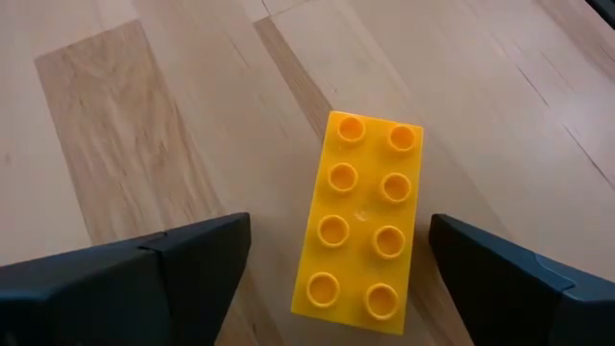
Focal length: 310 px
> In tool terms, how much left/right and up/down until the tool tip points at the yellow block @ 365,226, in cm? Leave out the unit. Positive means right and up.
[0.5, 1.4]
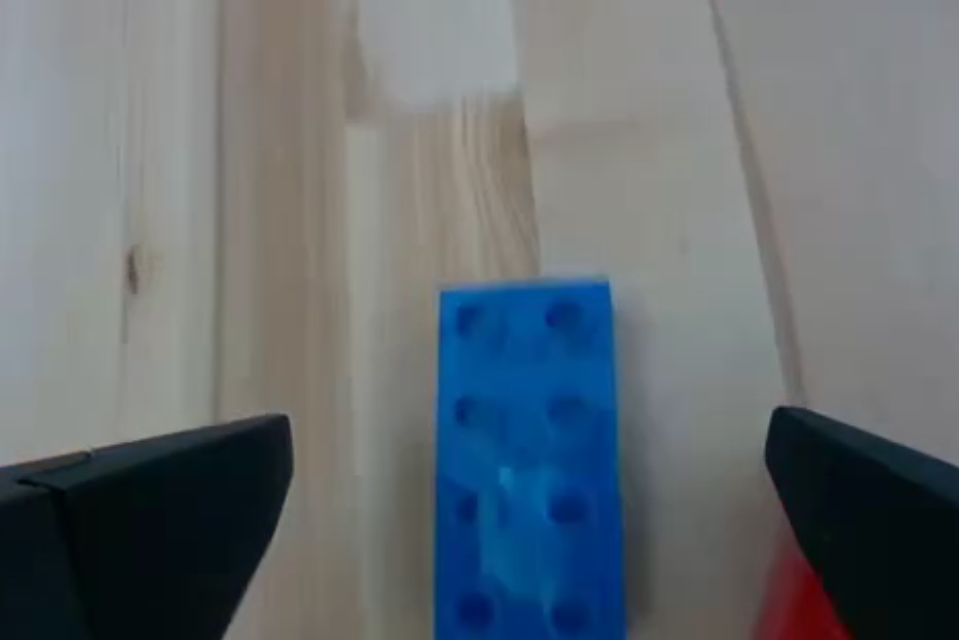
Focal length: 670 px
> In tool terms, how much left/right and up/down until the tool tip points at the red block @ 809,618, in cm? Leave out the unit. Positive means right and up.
[4.9, -3.2]
